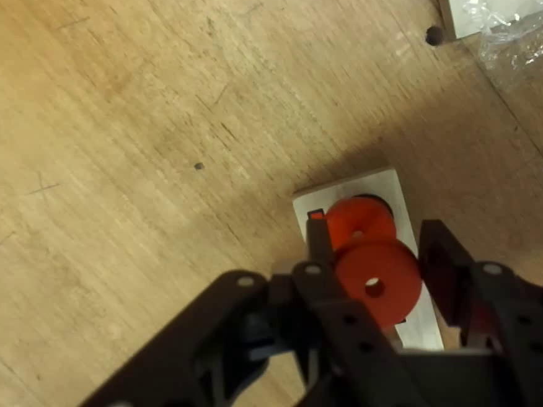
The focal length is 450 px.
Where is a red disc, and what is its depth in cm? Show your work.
Location: (375, 263)
Endpoints: (349, 243), (413, 307)
Size in pixels = √((413 - 349)² + (307 - 243)²) = 91 px
Real size ≈ 3.1 cm
Depth = focal length · real size / size in pixels = 450 · 3.1 / 91 = 15.3 cm
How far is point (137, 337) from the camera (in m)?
0.255
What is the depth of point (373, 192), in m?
0.229
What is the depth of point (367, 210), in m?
0.216
